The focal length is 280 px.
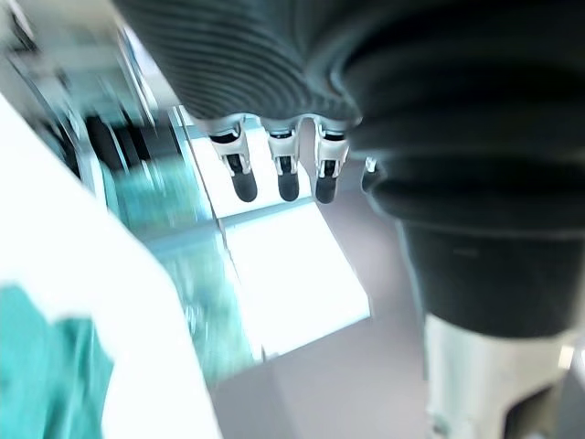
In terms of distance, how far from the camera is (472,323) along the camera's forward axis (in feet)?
0.252

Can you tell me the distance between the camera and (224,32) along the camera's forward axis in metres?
0.069

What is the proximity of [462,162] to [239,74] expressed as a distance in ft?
0.209

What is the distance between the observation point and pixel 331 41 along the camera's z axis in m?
0.060

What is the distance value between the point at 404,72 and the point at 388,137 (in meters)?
0.014

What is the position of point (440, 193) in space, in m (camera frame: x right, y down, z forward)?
(0.033, -0.008, 0.065)

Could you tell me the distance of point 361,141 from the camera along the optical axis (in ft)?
0.236

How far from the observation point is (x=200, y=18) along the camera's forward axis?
6.6 centimetres

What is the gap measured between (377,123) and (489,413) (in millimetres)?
92

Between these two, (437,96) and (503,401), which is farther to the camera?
(503,401)

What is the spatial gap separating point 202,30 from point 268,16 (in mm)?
17

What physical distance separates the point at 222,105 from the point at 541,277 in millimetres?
101

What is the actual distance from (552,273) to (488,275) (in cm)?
1.3

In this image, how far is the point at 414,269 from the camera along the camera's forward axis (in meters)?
0.082

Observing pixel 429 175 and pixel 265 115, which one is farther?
pixel 265 115

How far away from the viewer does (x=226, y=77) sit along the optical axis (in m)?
0.081

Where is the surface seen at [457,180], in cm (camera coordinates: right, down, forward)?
(3.6, -1.1, 6.3)

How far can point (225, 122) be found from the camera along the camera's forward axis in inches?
3.93

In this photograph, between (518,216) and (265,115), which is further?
(265,115)

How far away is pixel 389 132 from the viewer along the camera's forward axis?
0.214ft

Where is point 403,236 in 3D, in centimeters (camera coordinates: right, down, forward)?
(3.0, 0.2, 8.1)
